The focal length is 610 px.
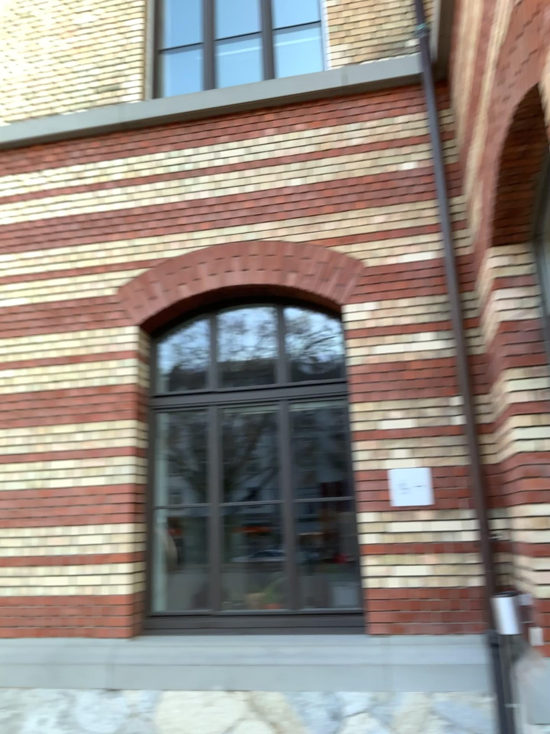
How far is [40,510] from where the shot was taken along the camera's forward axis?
463 centimetres

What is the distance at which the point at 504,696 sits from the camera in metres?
3.54

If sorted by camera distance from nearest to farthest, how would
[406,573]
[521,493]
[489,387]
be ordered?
[521,493] → [489,387] → [406,573]

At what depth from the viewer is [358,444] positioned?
175 inches

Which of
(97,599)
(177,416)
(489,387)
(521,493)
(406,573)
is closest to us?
(521,493)

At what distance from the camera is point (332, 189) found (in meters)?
4.97

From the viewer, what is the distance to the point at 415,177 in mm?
4770

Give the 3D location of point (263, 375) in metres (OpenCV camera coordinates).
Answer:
(-0.08, 0.13, 4.99)

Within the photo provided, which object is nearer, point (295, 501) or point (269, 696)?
point (269, 696)

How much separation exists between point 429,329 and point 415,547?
154cm

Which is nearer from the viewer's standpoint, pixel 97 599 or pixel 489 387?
pixel 489 387

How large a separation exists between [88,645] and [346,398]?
8.25ft

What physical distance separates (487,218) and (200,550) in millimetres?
3093

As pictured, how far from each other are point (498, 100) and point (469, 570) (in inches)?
111

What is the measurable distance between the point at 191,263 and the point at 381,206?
1.58m

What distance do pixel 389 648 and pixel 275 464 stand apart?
1.51 metres

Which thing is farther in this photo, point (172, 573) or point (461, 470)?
point (172, 573)

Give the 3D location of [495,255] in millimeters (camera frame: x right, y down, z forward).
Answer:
(1355, -635, 3742)

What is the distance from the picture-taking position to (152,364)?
4.92 m

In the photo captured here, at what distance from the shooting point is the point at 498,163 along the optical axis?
3.30 m

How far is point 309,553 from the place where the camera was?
456 centimetres

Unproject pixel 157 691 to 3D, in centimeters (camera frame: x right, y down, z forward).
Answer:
(-79, 225, 415)

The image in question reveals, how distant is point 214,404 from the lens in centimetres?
492
